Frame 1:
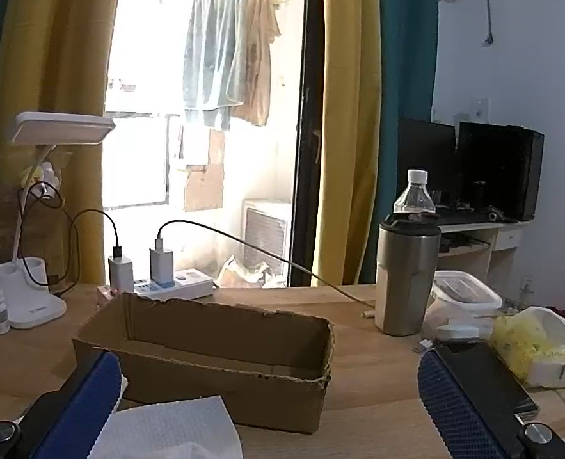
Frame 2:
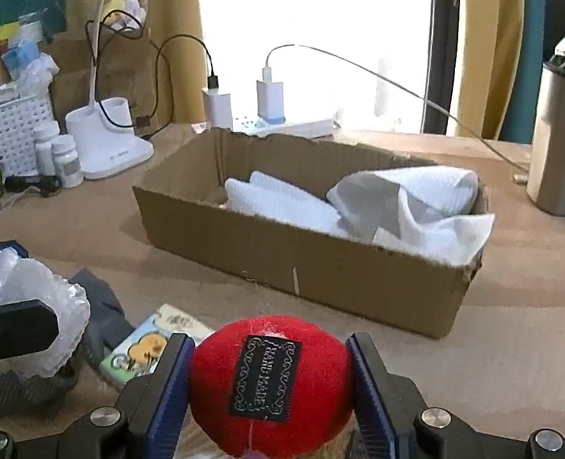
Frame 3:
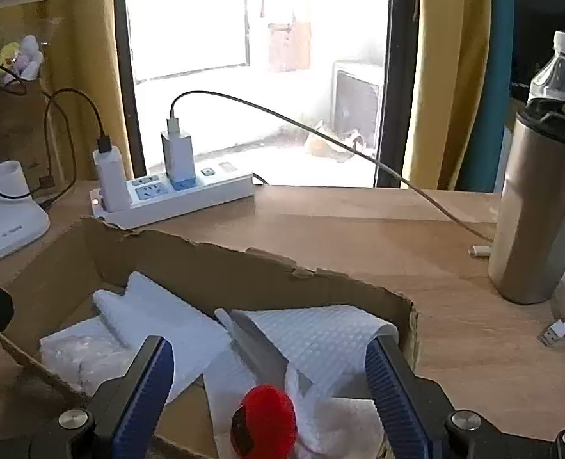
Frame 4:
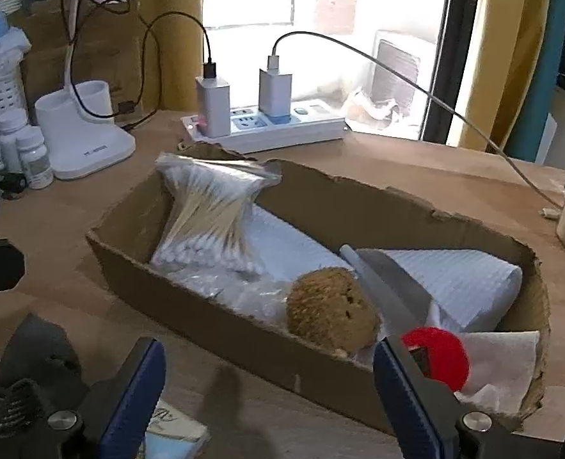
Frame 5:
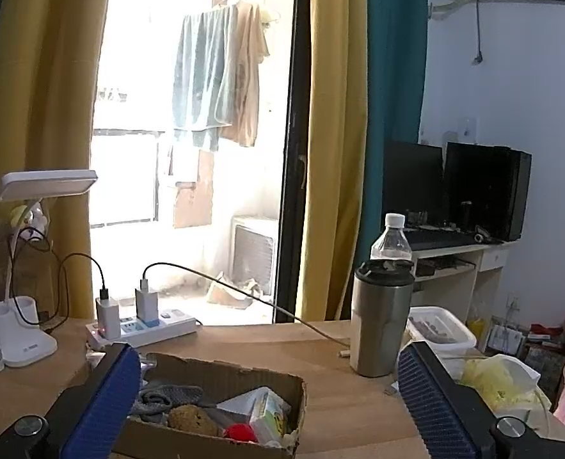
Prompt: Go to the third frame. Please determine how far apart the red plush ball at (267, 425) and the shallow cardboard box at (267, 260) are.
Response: 10.5 centimetres

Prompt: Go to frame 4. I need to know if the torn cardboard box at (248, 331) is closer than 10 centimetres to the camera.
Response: no

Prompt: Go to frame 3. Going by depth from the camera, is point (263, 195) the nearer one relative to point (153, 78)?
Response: yes

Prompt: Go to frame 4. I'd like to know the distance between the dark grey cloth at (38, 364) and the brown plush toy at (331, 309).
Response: 17.0 centimetres

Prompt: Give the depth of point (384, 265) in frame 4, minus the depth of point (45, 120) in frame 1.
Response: -11.4 centimetres

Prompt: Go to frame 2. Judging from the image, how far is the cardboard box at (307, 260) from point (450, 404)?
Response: 12.9 centimetres

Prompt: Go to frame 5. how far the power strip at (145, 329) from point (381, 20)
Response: 121.9 centimetres

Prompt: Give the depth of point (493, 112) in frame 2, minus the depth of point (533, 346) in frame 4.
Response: 80.6 centimetres

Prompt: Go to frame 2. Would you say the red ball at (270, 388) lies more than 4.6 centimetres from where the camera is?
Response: yes

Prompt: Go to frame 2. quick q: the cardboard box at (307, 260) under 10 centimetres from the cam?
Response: no

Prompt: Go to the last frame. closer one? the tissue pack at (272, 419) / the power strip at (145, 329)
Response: the tissue pack

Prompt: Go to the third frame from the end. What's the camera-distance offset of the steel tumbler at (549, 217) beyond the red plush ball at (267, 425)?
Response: 7.8 centimetres

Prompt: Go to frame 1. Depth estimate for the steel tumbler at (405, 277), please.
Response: 51.3 centimetres

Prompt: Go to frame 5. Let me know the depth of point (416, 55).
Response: 163.6 centimetres

